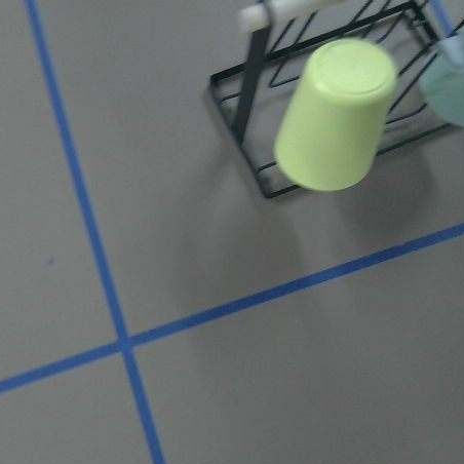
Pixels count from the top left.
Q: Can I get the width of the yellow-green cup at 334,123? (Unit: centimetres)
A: Approximately 6.3 centimetres
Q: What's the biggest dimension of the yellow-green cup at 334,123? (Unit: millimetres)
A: Approximately 103 millimetres
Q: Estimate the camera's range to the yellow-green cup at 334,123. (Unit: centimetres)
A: Approximately 30.3 centimetres
